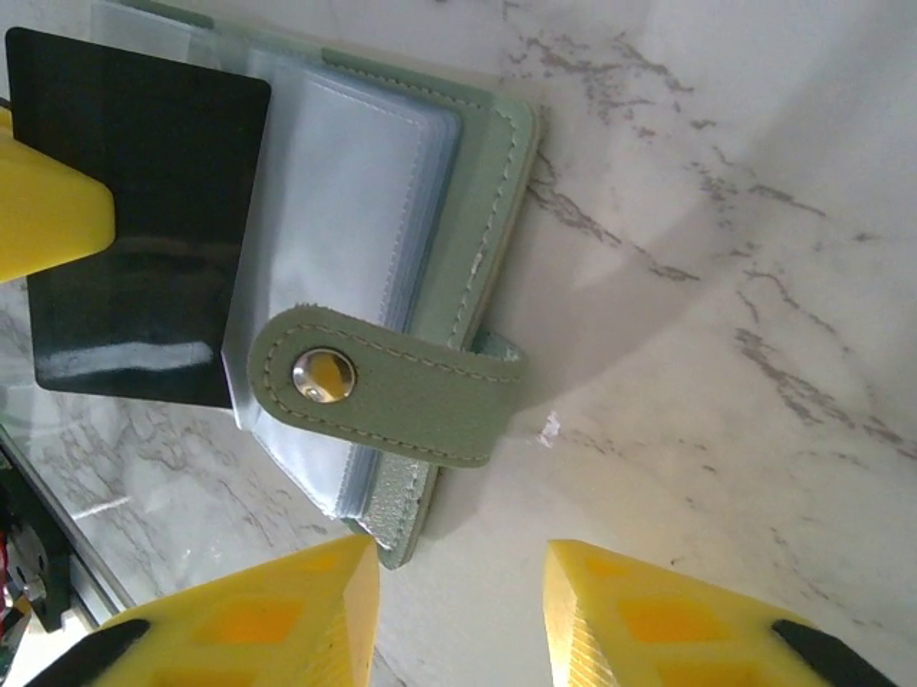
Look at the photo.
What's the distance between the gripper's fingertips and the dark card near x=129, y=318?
4.2 inches
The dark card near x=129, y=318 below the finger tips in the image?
no
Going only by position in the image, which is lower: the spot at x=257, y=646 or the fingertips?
the spot at x=257, y=646
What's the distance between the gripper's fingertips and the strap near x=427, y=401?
1.1 inches
